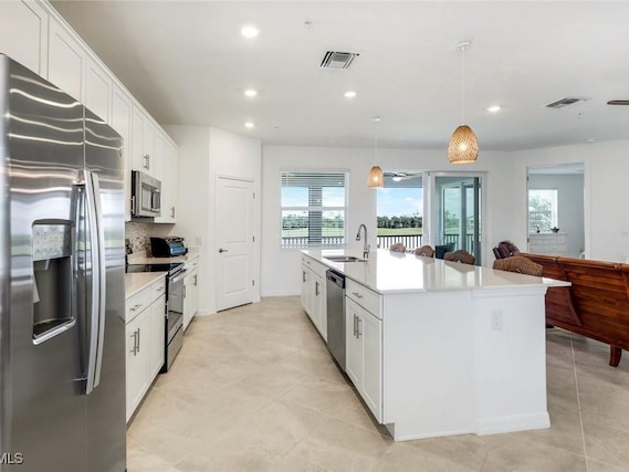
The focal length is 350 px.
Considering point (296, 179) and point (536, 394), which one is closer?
point (536, 394)

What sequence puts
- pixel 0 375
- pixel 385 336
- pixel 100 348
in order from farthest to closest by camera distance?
pixel 385 336 → pixel 100 348 → pixel 0 375

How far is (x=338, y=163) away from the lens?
681 centimetres

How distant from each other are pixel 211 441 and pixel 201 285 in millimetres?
3264

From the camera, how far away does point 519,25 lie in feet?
8.58

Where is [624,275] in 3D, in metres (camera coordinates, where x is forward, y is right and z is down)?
(2.88, 2.42, 0.31)

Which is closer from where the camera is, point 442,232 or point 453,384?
point 453,384

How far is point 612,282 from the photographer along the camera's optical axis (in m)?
3.00

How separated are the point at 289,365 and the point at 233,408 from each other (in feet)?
2.81

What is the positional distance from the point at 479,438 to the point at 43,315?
2337 millimetres

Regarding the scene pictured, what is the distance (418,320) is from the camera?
84.4 inches

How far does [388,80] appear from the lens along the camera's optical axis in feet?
11.8

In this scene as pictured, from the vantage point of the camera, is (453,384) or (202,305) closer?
(453,384)

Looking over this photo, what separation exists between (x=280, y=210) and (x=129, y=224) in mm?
2872

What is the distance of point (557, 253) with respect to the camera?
9354 mm

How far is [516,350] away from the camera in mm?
2278

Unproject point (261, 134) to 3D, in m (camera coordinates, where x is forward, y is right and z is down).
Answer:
(5.70, -0.87, -1.65)

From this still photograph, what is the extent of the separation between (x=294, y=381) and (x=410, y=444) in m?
1.09

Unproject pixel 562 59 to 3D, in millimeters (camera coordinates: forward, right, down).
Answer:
(3175, 2153, -1543)

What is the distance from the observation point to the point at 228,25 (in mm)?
2551

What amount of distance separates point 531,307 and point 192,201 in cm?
437

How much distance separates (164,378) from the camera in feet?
9.50

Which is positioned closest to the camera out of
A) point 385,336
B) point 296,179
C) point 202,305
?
point 385,336
